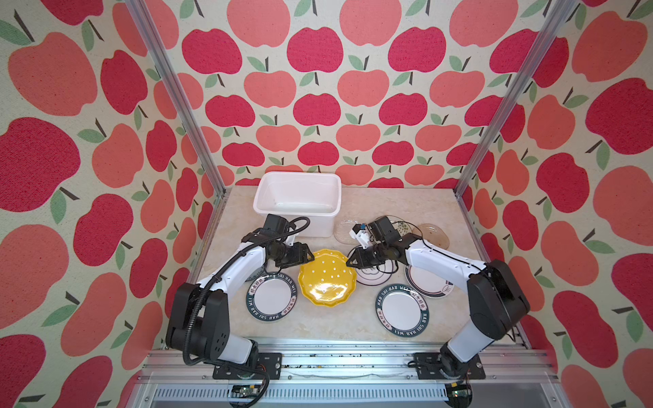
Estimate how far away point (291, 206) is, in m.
1.160
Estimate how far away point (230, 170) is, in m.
1.188
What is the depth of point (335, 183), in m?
1.042
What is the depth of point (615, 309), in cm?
58.4
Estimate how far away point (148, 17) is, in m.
0.729
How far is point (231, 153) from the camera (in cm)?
111.3
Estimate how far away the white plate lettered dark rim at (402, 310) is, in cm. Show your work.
Edges: (385, 328), (420, 292)
True size ≈ 18.0 cm
Size in pixels = sqrt((420 - 385)^2 + (328 - 292)^2) = 50 px
Focal length ≈ 250 px
Depth = focal length * true size / size in pixels = 250 * 18.0 / 50 = 90.0 cm
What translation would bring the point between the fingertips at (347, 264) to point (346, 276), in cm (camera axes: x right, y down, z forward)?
-0.7, 3.7, -2.4
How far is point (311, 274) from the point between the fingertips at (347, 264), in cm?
13.0
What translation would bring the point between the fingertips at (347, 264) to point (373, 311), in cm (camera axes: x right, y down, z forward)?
8.9, 15.9, -1.4
